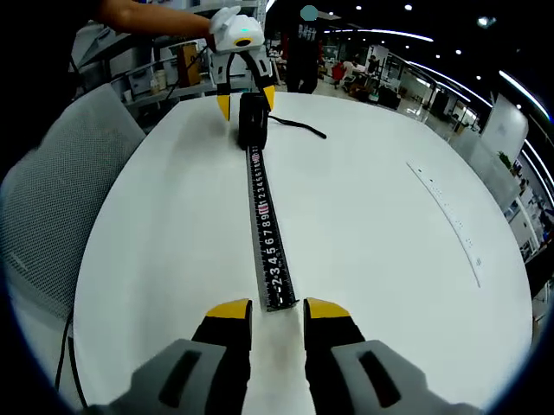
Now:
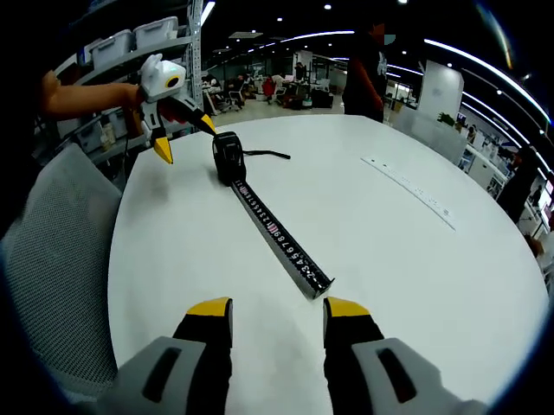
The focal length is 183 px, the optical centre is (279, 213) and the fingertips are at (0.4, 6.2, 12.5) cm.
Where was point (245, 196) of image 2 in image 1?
[253, 164]
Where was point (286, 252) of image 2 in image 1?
[263, 243]
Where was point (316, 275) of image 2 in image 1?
[283, 285]
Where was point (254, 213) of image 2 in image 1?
[252, 185]
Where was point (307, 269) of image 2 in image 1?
[277, 273]
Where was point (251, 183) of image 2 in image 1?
[268, 153]
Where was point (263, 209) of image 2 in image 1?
[264, 183]
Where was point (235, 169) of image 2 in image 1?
[255, 132]
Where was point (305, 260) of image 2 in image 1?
[280, 261]
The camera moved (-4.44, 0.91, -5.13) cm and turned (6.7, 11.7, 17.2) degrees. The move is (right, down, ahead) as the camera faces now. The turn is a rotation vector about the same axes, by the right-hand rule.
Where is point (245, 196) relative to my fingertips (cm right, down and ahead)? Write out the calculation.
In image 1: (253, 164)
Lens distortion: small
Corrected for the turn = (253, 164) rotated by (-6.7, -11.7, -17.2) degrees = (204, 200)
Shift in x = 204 - 245 = -41 px
Pixels from centre = 204 - 279 = -75 px
Depth = (focal length * move right - pixels from centre * move ahead) / shift = (183 * (-4.44) - (-75) * (-5.13)) / (-41) = (-812.52 - 384.75) / (-41) = -1197.27 / (-41) = 29.2 cm
Right of the camera = (x - centre x) * depth / focal length = (245 - 279) * 29.2 / 183 = -5.4 cm
Down from the camera = (y - centre y) * depth / focal length = (196 - 213) * 29.2 / 183 = -2.7 cm
From the fingertips = (right, down, depth) - fingertips = (-5.4, -2.7, 29.2) - (0.4, 6.2, 12.5) = (-5.8, -8.9, 16.7) cm
Between the fingers? no
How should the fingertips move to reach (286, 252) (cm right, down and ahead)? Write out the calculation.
In image 1: (263, 243)
Lens distortion: small
Corrected for the turn = (263, 243) rotated by (-6.7, -11.7, -17.2) degrees = (237, 276)
Shift in x = 237 - 286 = -49 px
Pixels from centre = 237 - 279 = -42 px
Depth = (focal length * move right - pixels from centre * move ahead) / shift = (183 * (-4.44) - (-42) * (-5.13)) / (-49) = (-812.52 - 215.46) / (-49) = -1027.98 / (-49) = 21.0 cm
Right of the camera ≈ 0.9 cm
Down from the camera ≈ 4.6 cm
From the fingertips = (right, down, depth) - fingertips = (0.9, 4.6, 21.0) - (0.4, 6.2, 12.5) = (0.5, -1.6, 8.5) cm
Between the fingers? no
